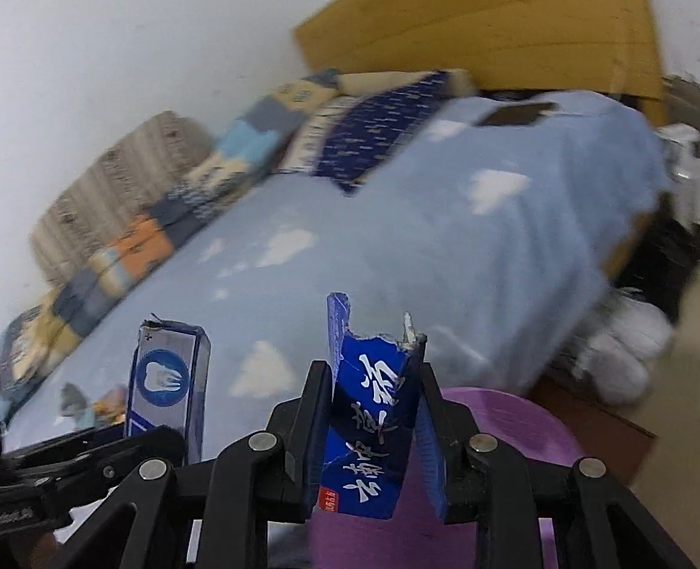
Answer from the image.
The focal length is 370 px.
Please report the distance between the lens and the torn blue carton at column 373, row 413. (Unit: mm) 116mm.
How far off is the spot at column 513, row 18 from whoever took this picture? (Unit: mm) 519mm.
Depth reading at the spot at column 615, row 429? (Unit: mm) 388mm.
